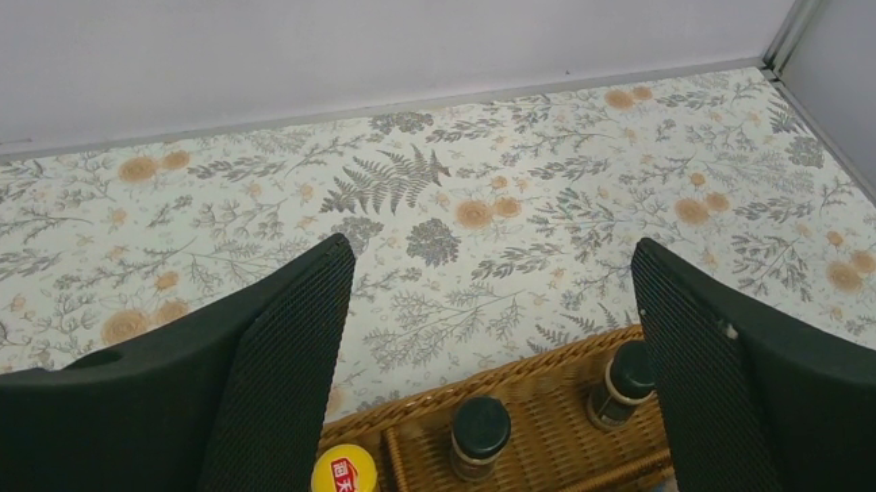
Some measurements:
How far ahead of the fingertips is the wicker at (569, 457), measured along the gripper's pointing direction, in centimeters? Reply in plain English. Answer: The wicker at (569, 457) lies ahead of the gripper tips, along the gripper axis, by 5.1 centimeters.
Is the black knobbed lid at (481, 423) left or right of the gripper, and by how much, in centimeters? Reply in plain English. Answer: The left/right gap between the gripper fingers and the black knobbed lid at (481, 423) measures 1.3 centimeters left.
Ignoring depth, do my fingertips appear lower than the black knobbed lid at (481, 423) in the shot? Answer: No.
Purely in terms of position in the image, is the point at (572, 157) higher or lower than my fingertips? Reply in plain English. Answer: In the image, the point at (572, 157) appears higher than the fingertips.
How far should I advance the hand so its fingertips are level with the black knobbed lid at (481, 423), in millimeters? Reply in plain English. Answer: For the fingertips to be even with the black knobbed lid at (481, 423), the arm must advance 45 millimeters.
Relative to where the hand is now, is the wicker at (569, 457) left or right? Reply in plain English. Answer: Aligning the TCP with the wicker at (569, 457) requires a shift to the right.
